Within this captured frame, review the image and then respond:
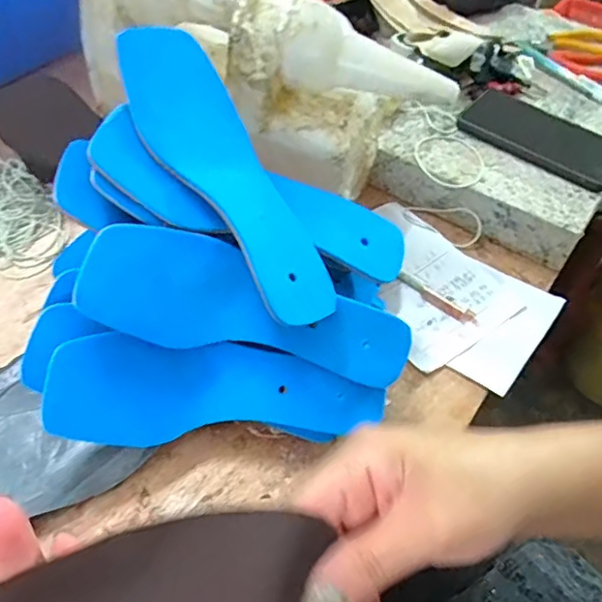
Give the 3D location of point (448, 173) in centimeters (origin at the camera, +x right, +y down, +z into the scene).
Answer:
(14.6, -12.6, 57.4)

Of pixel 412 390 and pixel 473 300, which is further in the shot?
pixel 473 300

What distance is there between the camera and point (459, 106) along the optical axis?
642 mm

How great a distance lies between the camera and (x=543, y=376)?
1.288m

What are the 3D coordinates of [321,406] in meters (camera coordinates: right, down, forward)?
(0.016, 0.078, 0.433)

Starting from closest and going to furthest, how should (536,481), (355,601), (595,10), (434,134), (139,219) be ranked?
(355,601) → (536,481) → (139,219) → (434,134) → (595,10)

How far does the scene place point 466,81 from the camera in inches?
26.03

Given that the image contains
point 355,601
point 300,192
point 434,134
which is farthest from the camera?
point 434,134

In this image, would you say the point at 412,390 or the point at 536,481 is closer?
the point at 536,481

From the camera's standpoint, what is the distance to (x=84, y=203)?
0.389 meters

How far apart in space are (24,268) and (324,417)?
325 mm

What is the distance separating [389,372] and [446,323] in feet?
0.378

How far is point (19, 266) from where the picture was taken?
0.551m

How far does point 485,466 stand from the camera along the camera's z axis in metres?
0.243

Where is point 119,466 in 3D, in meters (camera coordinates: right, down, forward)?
(-0.132, 0.121, 0.422)

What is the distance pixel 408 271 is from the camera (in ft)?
1.830

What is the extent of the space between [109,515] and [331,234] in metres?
0.257

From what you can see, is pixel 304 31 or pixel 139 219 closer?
pixel 139 219

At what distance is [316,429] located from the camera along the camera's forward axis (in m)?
0.435

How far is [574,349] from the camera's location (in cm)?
123.9

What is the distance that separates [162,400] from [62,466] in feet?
0.274

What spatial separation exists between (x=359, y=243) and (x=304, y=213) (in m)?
0.049

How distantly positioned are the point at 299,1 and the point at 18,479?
16.59 inches
